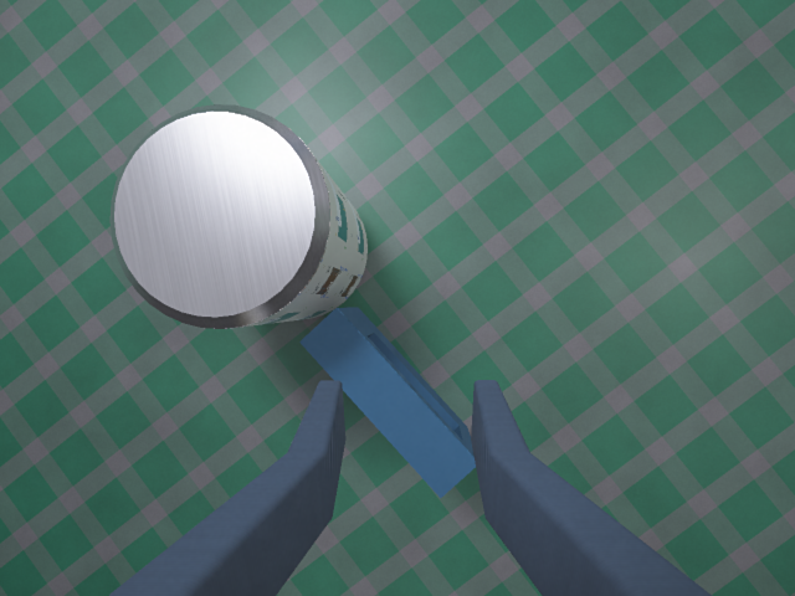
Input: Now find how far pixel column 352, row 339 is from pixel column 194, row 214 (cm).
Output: 7.9 centimetres
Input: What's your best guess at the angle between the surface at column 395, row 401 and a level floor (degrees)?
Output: 0°
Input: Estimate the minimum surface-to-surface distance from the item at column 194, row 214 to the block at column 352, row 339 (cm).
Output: 0.6 centimetres
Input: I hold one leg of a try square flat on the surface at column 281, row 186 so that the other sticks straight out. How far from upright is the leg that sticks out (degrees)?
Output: 0°
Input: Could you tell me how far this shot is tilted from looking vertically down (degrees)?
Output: 4°
